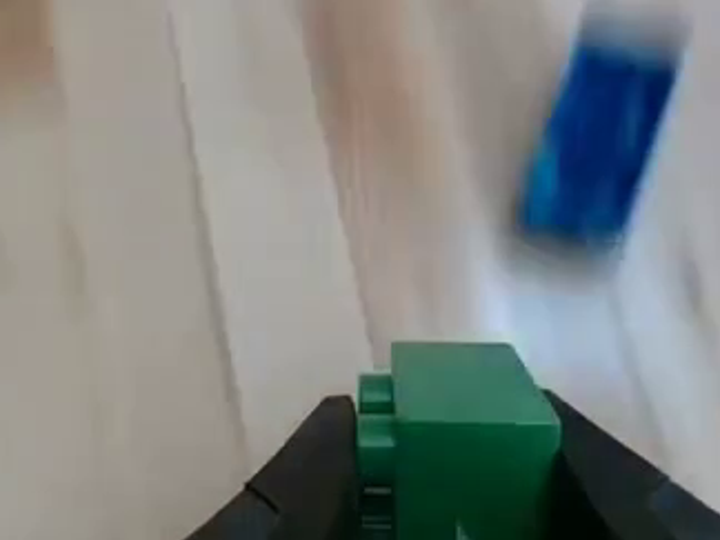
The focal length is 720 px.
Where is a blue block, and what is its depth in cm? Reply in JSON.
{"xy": [601, 116], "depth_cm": 21.3}
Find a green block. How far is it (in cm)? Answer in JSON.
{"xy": [467, 487], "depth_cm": 8.1}
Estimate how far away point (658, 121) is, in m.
0.211
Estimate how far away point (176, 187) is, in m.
0.243
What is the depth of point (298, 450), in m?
0.085
